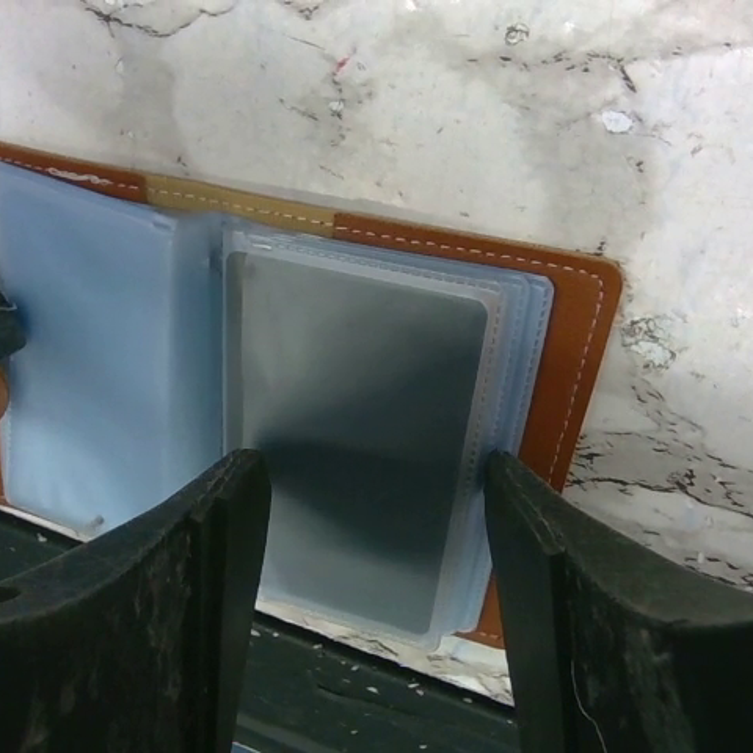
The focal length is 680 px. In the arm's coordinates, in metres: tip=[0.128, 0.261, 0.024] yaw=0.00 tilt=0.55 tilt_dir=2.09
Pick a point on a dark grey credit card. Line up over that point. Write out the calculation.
Dark grey credit card: pixel (364, 386)
Spot straight below the gripper: (384, 450)
Offset right in the picture ≈ -0.004 m
Offset up in the picture ≈ 0.015 m
Picture right, in the arm's axes = (cos(yaw), sin(yaw)) = (cos(0.00), sin(0.00)) = (1.000, 0.000)
Picture up, in the arm's axes = (-sin(yaw), cos(yaw)) = (0.000, 1.000)
Move = offset right × picture right + offset up × picture up = -0.004 × (1.000, 0.000) + 0.015 × (0.000, 1.000) = (-0.004, 0.015) m
Goal = tip + move = (0.128, 0.261) + (-0.004, 0.015) = (0.124, 0.276) m
Distance to move = √((-0.004)² + 0.015²) = 0.016 m
Lined up before moving (within 0.02 m)? 0.016 < 0.02, so yes
